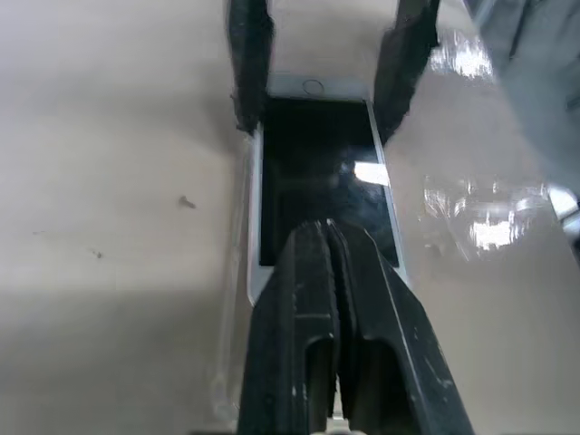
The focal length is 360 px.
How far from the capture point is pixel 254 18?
12.9 cm

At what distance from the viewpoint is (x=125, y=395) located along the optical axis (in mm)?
106

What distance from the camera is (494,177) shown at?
17.3cm

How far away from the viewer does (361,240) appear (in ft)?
0.254

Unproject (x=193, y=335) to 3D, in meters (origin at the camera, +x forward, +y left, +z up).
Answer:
(0.118, 0.032, -0.039)

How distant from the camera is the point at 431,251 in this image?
0.472ft

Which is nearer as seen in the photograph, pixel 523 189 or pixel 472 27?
pixel 523 189

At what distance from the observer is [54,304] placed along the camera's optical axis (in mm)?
119

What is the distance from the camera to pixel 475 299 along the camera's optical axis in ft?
0.436

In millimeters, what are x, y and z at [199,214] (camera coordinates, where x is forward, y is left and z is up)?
(145, 37, 2)

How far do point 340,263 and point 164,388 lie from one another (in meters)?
0.074

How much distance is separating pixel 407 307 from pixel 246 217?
90 mm

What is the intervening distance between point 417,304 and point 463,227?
0.336ft

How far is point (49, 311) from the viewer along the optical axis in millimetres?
117

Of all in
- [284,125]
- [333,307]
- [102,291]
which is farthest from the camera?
[284,125]

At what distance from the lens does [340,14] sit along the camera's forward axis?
244mm

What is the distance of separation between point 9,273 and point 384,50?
171mm

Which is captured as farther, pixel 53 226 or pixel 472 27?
pixel 472 27

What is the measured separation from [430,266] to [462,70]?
154 millimetres

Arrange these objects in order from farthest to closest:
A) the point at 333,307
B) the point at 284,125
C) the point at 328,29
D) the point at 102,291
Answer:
the point at 328,29
the point at 284,125
the point at 102,291
the point at 333,307

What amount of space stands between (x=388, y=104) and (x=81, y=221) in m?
0.134

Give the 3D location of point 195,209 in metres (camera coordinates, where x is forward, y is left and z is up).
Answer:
(0.146, 0.039, 0.004)

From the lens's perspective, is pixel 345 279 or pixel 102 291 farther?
pixel 102 291
